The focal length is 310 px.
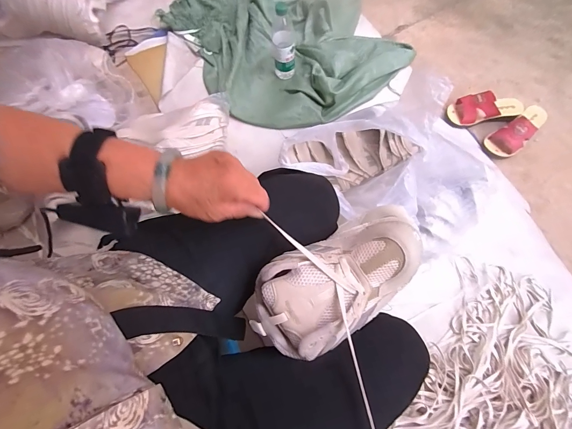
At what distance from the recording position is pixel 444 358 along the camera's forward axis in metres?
0.716

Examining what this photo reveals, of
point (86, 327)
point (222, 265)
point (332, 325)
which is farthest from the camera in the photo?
point (222, 265)

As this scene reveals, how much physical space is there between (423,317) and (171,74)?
1030 mm

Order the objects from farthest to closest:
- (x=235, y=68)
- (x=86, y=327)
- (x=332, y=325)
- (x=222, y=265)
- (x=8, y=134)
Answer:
(x=235, y=68) > (x=222, y=265) > (x=332, y=325) > (x=8, y=134) > (x=86, y=327)

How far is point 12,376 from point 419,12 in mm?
1403

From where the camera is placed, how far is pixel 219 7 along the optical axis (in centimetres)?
104.3

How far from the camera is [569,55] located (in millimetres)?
1062

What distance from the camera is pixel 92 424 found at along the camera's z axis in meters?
0.176

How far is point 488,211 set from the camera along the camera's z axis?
78.1cm

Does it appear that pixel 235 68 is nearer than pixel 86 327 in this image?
No

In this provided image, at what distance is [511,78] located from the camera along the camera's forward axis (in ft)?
3.355

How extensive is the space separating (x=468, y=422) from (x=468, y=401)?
45mm

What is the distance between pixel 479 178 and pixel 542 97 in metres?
0.640

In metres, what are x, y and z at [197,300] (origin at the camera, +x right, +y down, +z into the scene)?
(-0.105, 0.102, 0.370)

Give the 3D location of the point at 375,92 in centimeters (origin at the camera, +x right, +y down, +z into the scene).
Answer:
(27.8, -37.9, 97.3)

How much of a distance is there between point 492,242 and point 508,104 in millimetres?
455

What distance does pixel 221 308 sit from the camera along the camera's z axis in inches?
15.46

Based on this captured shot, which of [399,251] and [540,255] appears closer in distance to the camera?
[399,251]

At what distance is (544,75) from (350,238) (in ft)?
3.640

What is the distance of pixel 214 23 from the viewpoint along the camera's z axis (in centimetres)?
103.0

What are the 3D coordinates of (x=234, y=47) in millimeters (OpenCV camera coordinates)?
(-161, -519, 984)

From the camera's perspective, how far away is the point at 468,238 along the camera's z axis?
31.27 inches

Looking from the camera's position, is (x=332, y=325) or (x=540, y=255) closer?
(x=332, y=325)
